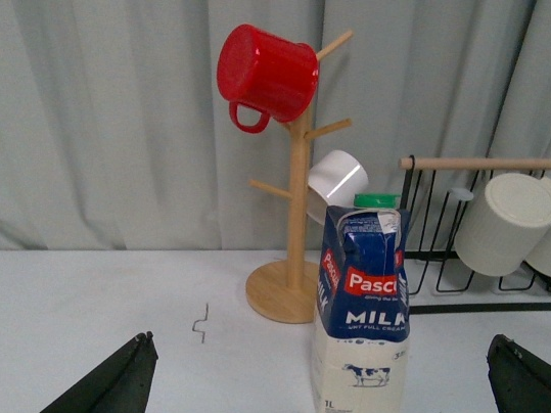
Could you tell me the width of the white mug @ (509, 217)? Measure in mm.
About 78 mm.
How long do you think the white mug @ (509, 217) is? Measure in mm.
About 119 mm.
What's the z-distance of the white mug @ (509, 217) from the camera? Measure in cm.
About 40.7 cm.
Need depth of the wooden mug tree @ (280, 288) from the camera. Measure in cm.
About 52.1 cm.
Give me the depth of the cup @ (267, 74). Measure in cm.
About 33.7 cm.
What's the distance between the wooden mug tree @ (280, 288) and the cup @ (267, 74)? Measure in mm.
About 268 mm.
